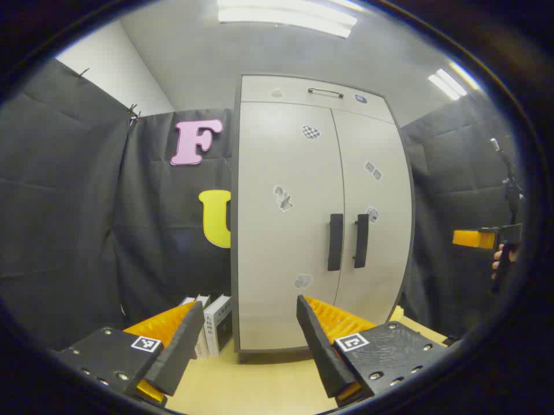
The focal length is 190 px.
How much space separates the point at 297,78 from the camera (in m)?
0.380

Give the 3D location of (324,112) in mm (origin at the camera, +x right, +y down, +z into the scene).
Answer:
(118, -250, 369)

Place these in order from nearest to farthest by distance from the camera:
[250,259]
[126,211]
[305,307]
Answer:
[305,307] < [250,259] < [126,211]

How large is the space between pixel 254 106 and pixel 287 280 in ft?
1.429

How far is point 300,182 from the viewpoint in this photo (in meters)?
0.356

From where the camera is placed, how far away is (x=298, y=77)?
0.382m

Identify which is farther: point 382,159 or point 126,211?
point 126,211

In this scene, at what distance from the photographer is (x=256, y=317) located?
32.5 centimetres

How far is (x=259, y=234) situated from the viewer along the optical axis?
33.9 cm

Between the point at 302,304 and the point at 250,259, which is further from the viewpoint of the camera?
the point at 250,259

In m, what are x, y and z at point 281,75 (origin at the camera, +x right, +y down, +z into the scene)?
(0.032, -0.399, 0.374)

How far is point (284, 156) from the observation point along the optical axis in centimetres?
35.8

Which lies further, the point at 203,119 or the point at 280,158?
the point at 203,119

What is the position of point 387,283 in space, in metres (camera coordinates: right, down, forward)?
(0.274, 0.201, 0.350)

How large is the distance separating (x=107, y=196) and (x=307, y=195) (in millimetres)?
804

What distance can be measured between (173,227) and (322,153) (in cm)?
66.0

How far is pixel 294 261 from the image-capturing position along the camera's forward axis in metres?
0.343

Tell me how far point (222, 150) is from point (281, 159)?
540 millimetres

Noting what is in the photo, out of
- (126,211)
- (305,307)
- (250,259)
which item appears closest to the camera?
(305,307)

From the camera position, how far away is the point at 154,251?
0.648 metres

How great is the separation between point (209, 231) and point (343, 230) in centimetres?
54.4

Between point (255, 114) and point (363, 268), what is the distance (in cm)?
44.7

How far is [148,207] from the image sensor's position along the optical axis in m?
0.668
